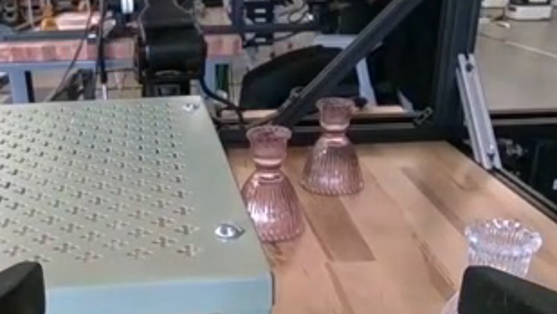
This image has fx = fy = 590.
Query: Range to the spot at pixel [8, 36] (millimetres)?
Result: 1676 mm
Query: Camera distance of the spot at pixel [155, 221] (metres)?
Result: 0.203 m
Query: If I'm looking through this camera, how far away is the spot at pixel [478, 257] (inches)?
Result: 13.5 in
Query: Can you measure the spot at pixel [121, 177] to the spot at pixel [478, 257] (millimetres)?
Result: 211 mm
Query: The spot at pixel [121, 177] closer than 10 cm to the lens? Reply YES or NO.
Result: NO
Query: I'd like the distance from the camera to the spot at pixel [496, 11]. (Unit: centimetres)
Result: 441.0 cm
